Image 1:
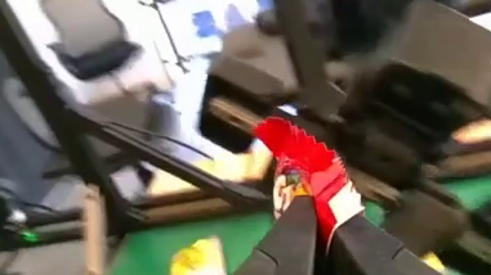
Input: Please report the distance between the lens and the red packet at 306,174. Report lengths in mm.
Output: The camera sees the red packet at 306,174 at a depth of 107 millimetres.
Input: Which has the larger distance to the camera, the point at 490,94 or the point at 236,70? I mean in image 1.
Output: Of the point at 490,94 and the point at 236,70, the camera is farther from the point at 236,70.
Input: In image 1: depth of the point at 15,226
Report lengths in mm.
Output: The depth of the point at 15,226 is 796 millimetres.
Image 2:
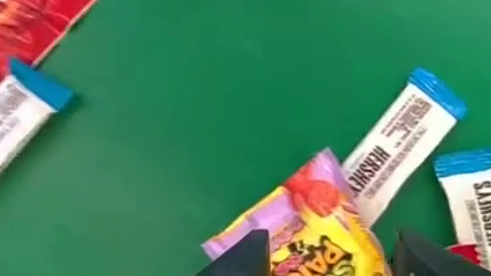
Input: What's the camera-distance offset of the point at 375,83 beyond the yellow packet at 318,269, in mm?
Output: The distance from the camera to the point at 375,83 minus the distance to the yellow packet at 318,269 comes out to 38 millimetres.
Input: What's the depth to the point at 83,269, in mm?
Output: The distance from the camera to the point at 83,269 is 219 millimetres.
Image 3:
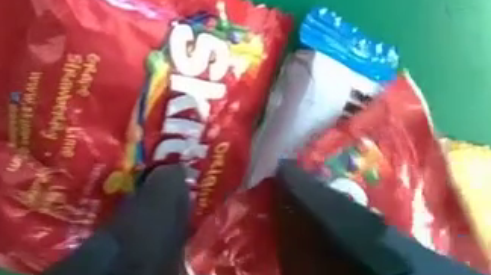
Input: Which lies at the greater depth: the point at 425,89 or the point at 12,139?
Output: Between the point at 425,89 and the point at 12,139, the greater distance from the camera belongs to the point at 425,89.
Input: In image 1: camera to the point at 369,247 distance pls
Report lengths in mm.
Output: The point at 369,247 has a depth from the camera of 72 millimetres.
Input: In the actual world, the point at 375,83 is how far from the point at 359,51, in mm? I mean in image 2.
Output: A straight line from the point at 375,83 to the point at 359,51 would be 19 millimetres long.
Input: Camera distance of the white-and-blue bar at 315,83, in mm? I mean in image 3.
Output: The depth at the white-and-blue bar at 315,83 is 119 millimetres.
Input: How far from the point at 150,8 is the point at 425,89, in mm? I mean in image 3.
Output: The 3D distance between the point at 425,89 and the point at 150,8 comes to 86 millimetres.
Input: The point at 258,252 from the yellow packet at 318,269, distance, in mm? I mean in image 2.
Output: The point at 258,252 and the yellow packet at 318,269 are 112 millimetres apart.
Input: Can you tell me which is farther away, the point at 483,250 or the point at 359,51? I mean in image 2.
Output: Measured from the camera, the farther of the point at 483,250 and the point at 359,51 is the point at 359,51.
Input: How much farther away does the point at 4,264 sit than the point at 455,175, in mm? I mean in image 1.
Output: Relative to the point at 455,175, the point at 4,264 is further back by 1850 millimetres.
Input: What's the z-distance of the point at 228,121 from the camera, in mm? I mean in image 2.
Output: The point at 228,121 is at a depth of 229 millimetres.
